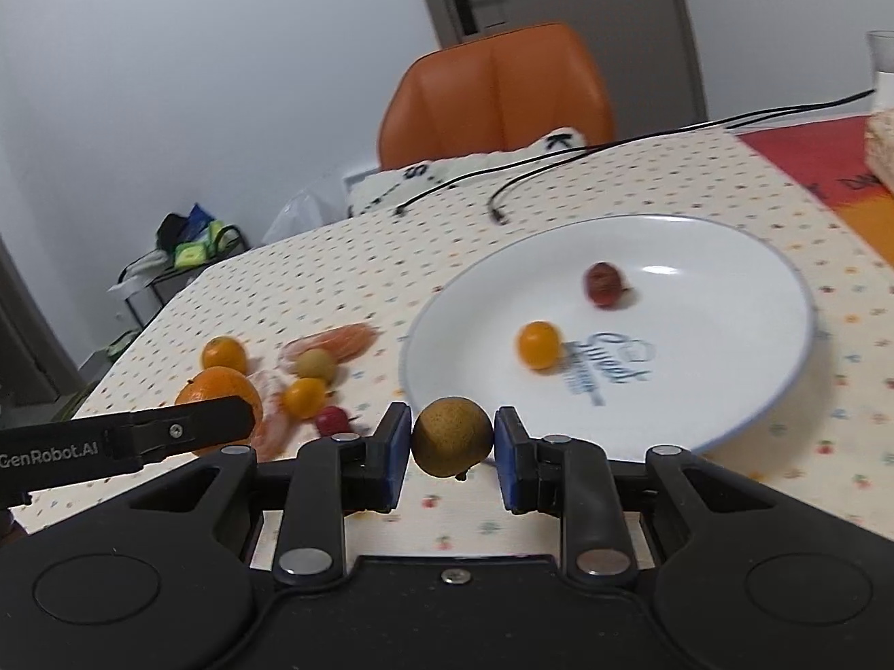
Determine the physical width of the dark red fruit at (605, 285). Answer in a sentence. To fit around the dark red fruit at (605, 285), the fingers should spread 2.5 centimeters.
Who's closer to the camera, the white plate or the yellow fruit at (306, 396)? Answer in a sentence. Weighing the white plate against the yellow fruit at (306, 396) for camera distance, the nearer is the white plate.
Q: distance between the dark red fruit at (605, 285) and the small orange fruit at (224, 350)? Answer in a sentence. The actual distance between the dark red fruit at (605, 285) and the small orange fruit at (224, 350) is close to 27.5 centimeters.
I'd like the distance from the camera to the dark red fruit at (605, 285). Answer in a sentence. The dark red fruit at (605, 285) lies at roughly 28.5 centimeters from the camera.
